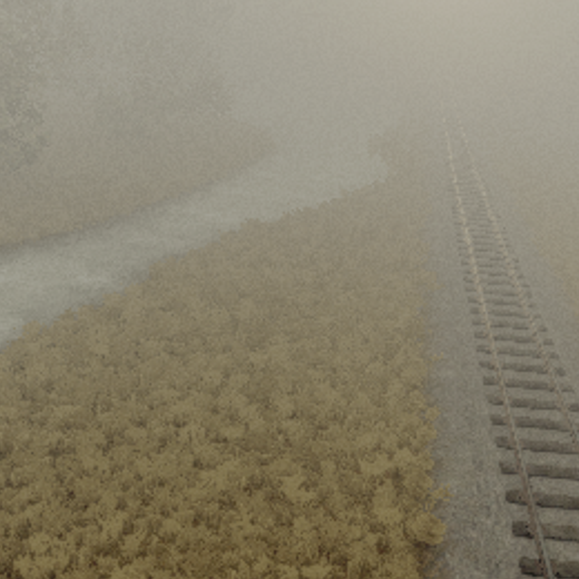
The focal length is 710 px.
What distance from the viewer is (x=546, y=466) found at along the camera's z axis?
53.8 ft

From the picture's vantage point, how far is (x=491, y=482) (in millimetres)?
16032

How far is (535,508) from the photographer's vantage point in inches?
584

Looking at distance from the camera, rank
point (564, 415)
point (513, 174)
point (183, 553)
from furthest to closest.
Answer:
point (513, 174), point (564, 415), point (183, 553)

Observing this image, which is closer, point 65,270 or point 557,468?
point 557,468

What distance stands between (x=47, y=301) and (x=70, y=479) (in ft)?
35.0

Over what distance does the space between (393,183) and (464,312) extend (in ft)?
66.1

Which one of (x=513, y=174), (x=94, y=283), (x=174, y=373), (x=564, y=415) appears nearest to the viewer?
(x=564, y=415)

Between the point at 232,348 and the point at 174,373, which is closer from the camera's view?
the point at 174,373

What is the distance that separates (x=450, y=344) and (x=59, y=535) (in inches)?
479

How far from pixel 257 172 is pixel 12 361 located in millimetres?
26616

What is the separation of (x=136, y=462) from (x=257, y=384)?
162 inches

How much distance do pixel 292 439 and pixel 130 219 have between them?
2001 cm

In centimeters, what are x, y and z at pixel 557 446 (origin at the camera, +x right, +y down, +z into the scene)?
(651, 372, 1714)

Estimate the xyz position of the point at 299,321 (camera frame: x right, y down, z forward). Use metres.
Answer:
(0.43, 0.92, 23.44)

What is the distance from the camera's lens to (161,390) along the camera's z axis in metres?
19.7

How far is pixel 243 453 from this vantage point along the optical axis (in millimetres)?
17694

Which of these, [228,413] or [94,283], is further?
[94,283]

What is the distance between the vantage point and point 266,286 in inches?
1070
